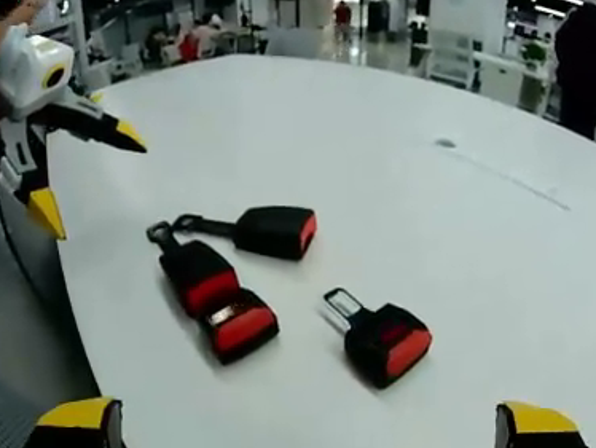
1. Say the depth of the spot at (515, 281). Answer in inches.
Around 11.1 inches.
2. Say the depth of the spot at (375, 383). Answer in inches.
Around 8.2 inches.
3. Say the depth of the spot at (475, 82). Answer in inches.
Around 102.4 inches.
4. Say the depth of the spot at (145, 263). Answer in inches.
Around 12.7 inches.
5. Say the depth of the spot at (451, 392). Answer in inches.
Around 7.8 inches.
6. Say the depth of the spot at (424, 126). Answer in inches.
Around 25.3 inches.
